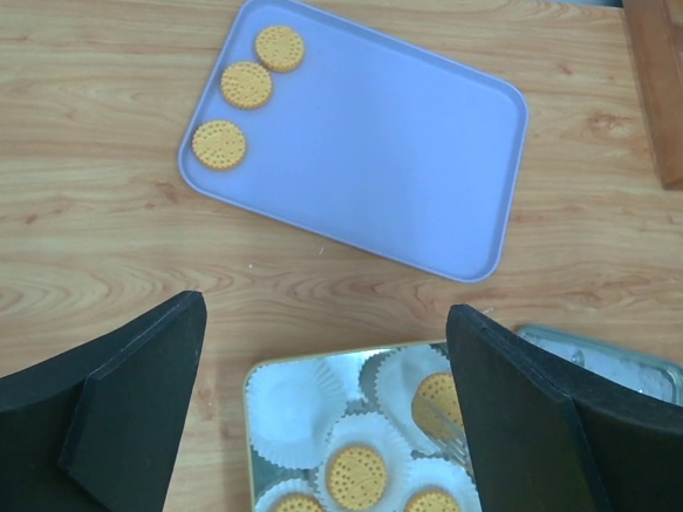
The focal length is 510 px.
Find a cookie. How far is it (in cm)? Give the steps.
Position in the image: (278, 41)
Opposite edges: (255, 49), (305, 49)
Span in the image = 305 - 255 = 50 px
Physical span ~ 4.8 cm
Depth = focal length * physical span / span in the image = 510 * 4.8 / 50 = 49.0 cm
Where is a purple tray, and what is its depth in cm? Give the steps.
Position in the image: (384, 135)
Opposite edges: (208, 82), (512, 191)
Span in the image = sqrt((512 - 208)**2 + (191 - 82)**2) = 323 px
Physical span ~ 31.3 cm
Depth = focal length * physical span / span in the image = 510 * 31.3 / 323 = 49.4 cm
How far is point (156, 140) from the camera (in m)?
0.456
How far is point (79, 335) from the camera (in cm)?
40.6
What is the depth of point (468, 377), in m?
0.127
